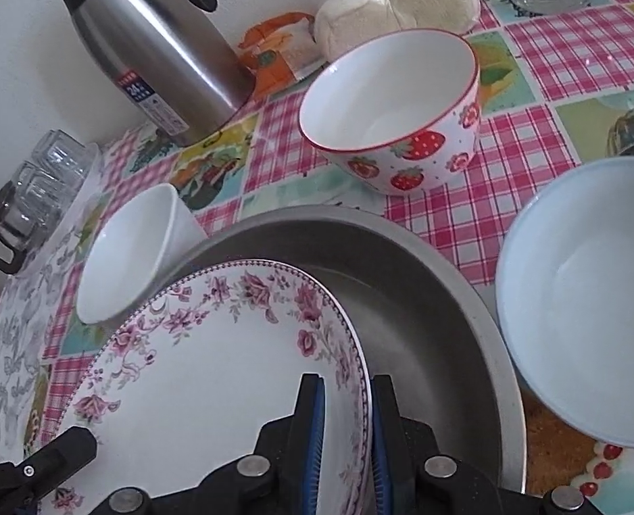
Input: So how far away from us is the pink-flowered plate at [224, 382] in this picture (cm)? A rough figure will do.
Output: 19
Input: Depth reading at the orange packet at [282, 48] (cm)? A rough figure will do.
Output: 38
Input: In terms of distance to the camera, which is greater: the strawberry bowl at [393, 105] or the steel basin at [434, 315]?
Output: strawberry bowl
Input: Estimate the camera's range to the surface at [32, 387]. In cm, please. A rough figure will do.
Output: 39
